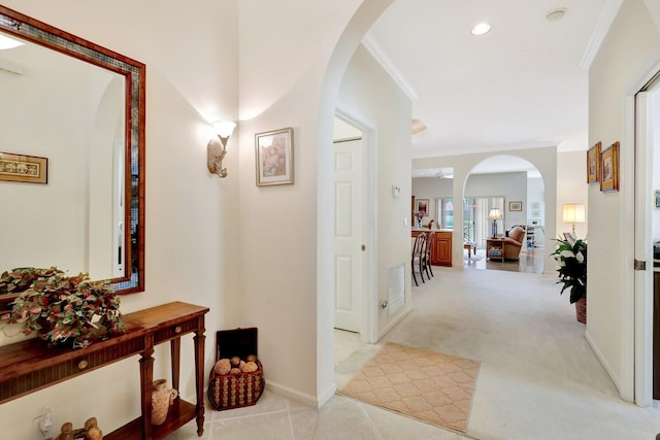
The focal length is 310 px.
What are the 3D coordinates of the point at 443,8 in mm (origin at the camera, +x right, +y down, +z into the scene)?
(896, -1663, 2428)

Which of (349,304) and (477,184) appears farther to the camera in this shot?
(477,184)

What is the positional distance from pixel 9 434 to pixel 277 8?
8.87ft

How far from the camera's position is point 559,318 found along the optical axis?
3723 mm

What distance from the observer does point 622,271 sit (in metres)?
2.11

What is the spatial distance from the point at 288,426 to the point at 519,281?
219 inches

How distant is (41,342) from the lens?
4.16 feet

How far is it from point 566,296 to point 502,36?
400 centimetres

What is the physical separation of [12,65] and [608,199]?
3.71 meters

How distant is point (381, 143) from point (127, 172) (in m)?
2.28

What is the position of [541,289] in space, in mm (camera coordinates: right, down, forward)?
(3596, 1173, 5238)

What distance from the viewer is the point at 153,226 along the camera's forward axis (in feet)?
5.83

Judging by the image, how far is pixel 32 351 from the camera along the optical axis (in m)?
1.19

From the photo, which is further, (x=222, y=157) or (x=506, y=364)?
(x=506, y=364)

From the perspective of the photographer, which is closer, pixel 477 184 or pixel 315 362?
pixel 315 362

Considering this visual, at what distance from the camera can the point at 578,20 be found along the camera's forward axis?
2.57 metres

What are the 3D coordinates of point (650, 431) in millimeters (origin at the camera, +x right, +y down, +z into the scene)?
(1839, 1214, 1772)

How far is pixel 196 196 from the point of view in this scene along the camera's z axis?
6.61ft

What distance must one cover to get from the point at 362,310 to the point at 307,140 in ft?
5.96

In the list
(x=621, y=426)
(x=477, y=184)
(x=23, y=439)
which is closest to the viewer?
(x=23, y=439)

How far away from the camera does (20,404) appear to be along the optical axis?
1.31m

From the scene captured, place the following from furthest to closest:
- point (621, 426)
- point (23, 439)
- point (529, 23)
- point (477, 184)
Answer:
1. point (477, 184)
2. point (529, 23)
3. point (621, 426)
4. point (23, 439)

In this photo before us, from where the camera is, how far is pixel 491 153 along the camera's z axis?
716 centimetres
